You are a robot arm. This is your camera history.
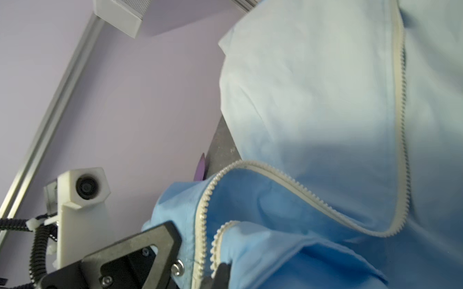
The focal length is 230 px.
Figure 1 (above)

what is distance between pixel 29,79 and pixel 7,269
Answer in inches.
16.3
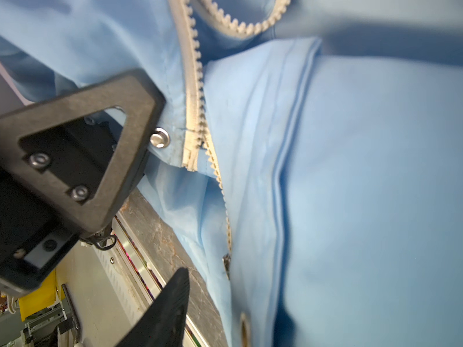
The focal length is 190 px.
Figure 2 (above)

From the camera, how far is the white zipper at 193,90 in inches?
3.0
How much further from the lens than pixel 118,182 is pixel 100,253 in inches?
9.7
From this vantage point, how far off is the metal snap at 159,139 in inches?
3.6
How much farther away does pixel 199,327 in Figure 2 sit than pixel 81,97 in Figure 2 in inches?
4.2
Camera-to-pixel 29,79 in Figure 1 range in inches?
21.5
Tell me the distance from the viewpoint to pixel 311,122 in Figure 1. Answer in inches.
10.1
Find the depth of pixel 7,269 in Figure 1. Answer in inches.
21.3
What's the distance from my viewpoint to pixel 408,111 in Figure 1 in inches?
7.5
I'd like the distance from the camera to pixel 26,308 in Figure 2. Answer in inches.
24.7
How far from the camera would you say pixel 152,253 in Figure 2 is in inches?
9.0
